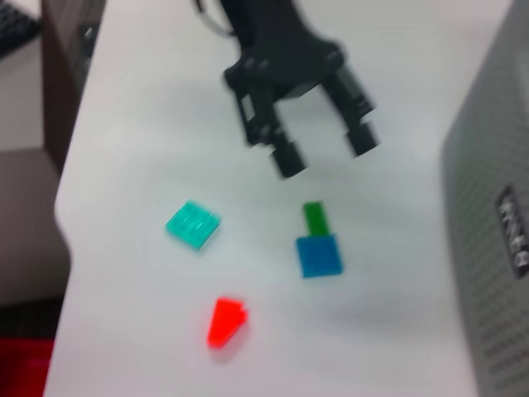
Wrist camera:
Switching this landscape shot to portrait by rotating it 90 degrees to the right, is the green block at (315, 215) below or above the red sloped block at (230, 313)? below
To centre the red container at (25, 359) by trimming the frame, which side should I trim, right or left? right
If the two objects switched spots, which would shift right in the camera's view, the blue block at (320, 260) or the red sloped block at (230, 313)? the red sloped block
